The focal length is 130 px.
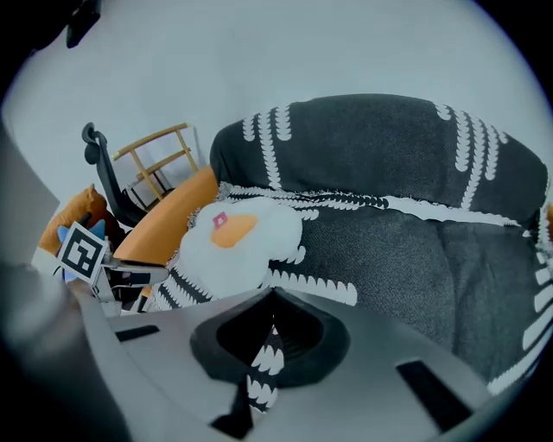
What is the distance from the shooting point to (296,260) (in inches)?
10.15

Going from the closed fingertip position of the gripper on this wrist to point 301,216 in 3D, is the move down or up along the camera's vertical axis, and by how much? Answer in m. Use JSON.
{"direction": "up", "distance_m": 0.075}

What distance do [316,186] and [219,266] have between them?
13.87 inches

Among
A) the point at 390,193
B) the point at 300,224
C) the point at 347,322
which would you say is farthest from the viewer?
the point at 390,193

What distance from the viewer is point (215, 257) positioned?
26.7cm

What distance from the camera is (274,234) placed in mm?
250

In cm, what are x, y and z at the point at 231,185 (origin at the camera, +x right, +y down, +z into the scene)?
(-19.4, -16.9, 53.5)

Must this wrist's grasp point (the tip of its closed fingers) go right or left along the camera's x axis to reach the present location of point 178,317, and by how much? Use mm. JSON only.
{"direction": "left", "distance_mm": 47}

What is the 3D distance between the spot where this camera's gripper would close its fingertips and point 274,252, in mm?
134

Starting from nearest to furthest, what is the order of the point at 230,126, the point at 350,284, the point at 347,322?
the point at 347,322 < the point at 350,284 < the point at 230,126

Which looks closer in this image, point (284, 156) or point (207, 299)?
point (207, 299)

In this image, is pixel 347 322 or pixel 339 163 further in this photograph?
pixel 339 163

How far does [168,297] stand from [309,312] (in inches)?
16.98

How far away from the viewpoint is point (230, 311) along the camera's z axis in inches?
2.63

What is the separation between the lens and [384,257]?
0.203m

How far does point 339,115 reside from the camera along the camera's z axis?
260 millimetres

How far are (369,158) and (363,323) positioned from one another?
37.9 cm

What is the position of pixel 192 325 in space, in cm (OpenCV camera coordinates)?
(-4.2, 5.1, 4.9)

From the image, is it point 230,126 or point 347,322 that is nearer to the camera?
point 347,322

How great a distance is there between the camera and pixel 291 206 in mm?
407

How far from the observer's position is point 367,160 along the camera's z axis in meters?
0.284

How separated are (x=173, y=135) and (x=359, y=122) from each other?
3.064 ft

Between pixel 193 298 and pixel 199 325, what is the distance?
0.298m

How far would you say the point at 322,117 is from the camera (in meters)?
0.281

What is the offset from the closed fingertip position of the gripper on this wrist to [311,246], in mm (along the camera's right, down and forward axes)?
(82, -5, 164)

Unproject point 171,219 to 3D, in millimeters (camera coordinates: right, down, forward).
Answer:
(-349, -15, 368)

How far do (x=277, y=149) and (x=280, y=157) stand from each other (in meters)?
0.026
